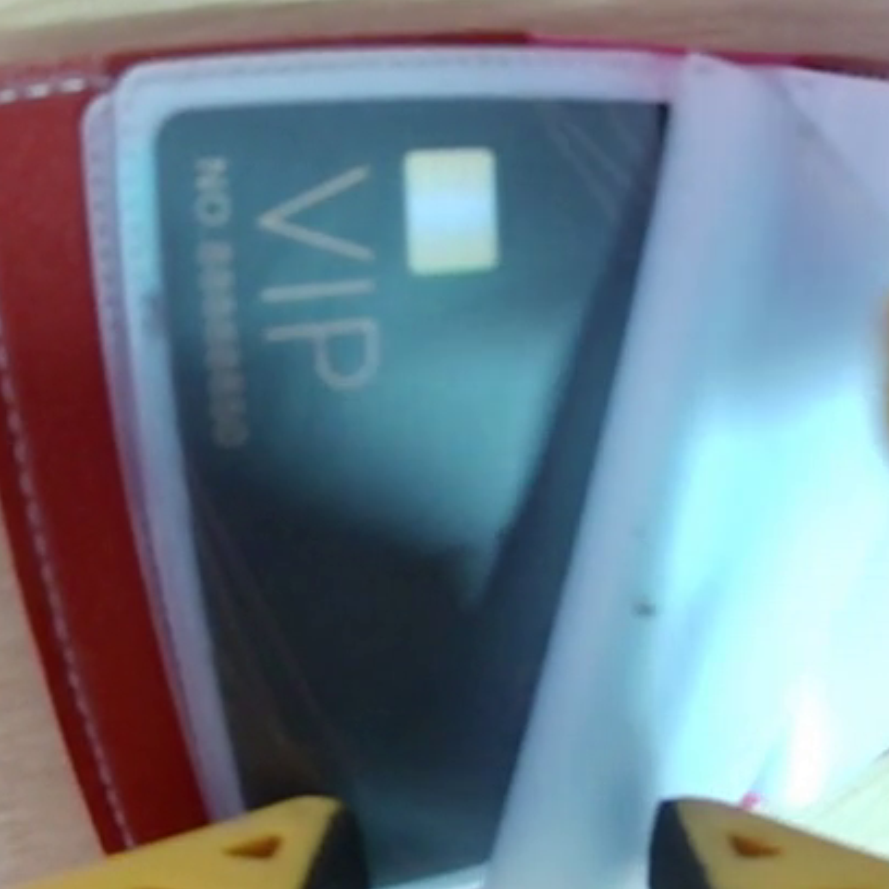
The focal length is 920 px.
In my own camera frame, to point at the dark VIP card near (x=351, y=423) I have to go up.
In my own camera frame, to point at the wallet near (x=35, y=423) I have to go up.
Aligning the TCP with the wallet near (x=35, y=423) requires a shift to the left.
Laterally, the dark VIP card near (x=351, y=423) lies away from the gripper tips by 0.015m to the left.
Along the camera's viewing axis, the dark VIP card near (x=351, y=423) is 0.084m out.
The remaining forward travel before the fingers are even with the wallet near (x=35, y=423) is 0.007m.
